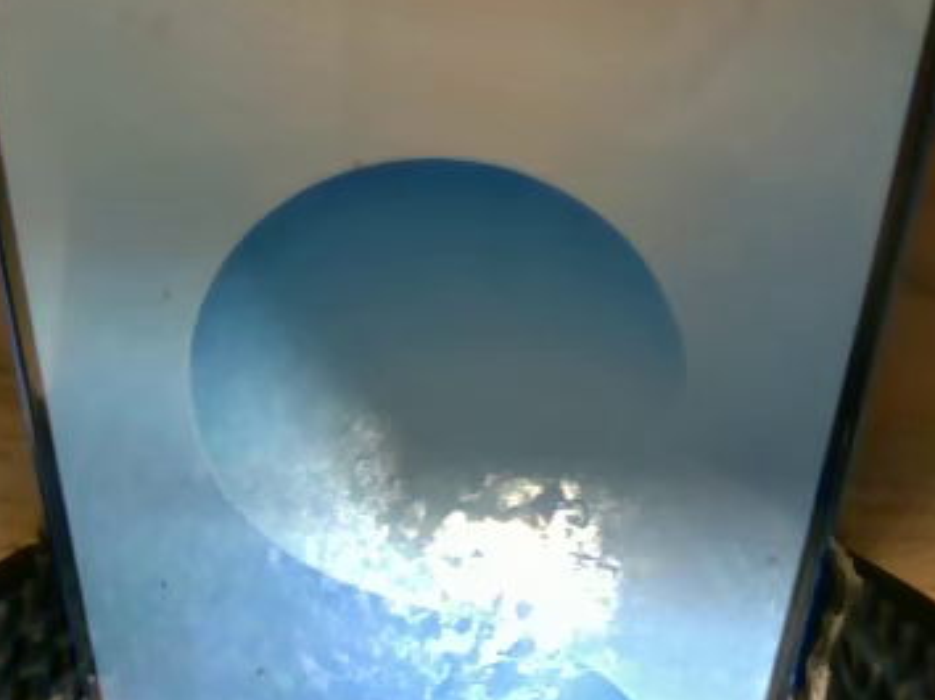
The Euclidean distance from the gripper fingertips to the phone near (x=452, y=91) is 5.7 centimetres.
